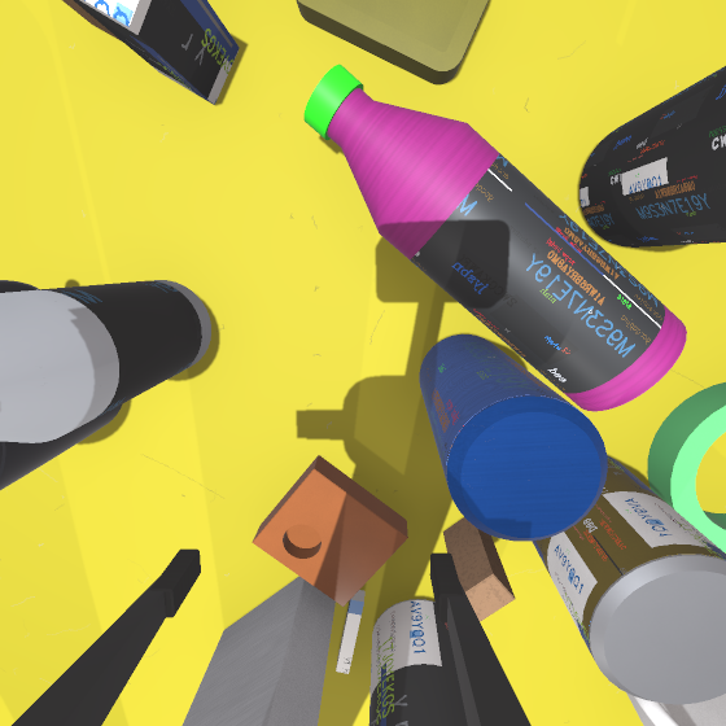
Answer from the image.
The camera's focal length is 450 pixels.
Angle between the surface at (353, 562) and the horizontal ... 0°
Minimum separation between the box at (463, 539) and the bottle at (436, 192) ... 9.7 cm
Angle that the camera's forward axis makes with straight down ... 13°
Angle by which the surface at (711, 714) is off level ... 89°
